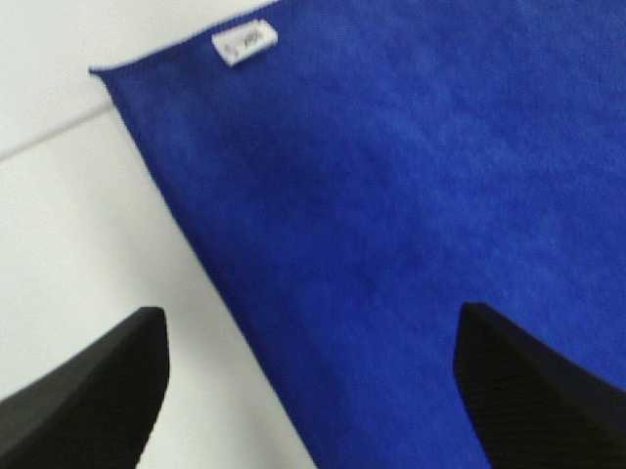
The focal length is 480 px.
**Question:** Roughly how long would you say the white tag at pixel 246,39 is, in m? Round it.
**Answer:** 0.03 meters.

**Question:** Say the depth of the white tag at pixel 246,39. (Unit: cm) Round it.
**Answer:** 25 centimeters.

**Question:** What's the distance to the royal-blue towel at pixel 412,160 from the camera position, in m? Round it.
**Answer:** 0.25 meters.

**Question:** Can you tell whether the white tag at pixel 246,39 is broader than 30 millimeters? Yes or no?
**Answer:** No.

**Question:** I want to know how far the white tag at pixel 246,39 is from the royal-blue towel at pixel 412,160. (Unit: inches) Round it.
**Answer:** 4 inches.

